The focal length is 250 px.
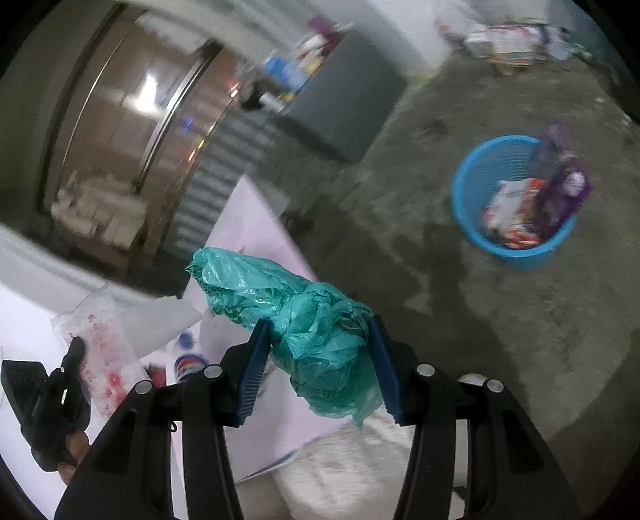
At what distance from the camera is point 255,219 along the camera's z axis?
15.85 inches

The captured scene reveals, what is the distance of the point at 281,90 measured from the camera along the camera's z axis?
3.003 ft

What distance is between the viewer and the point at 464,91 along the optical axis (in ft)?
2.17

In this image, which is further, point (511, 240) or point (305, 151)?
point (305, 151)

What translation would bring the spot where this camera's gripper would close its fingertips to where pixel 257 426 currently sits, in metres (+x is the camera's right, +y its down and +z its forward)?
(-0.064, 0.133, 0.083)

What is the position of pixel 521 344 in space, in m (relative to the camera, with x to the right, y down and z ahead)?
(0.446, 0.175, 0.380)

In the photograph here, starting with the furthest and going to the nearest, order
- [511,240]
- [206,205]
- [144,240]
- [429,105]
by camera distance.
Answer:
[206,205], [144,240], [429,105], [511,240]

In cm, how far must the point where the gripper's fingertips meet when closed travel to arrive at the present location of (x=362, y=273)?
72.2

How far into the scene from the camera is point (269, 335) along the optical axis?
0.358 feet

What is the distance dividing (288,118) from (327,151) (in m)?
0.28

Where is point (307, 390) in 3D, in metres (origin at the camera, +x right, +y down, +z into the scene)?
(-0.004, 0.056, 0.100)

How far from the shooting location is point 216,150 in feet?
6.77

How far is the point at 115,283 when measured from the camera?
1.16 meters

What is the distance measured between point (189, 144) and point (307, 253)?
1.77m

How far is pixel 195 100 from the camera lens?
1680 mm

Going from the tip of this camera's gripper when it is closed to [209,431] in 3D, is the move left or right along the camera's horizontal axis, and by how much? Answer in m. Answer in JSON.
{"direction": "left", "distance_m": 0.028}

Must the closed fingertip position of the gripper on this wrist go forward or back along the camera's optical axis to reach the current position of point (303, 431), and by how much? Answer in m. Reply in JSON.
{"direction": "forward", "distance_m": 0.039}

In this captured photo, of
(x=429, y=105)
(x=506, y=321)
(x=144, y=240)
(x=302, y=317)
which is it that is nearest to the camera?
(x=302, y=317)

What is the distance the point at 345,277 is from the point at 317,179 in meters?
0.65

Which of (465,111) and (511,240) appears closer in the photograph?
(511,240)

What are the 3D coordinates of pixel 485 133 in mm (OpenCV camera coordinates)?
(541, -421, 574)

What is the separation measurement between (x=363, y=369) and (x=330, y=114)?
998 millimetres

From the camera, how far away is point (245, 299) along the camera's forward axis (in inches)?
4.54

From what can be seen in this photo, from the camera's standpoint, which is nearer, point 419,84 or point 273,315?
point 273,315

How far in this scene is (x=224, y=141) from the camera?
2.04 m

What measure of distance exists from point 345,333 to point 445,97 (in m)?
1.08

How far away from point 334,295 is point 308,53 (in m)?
1.12
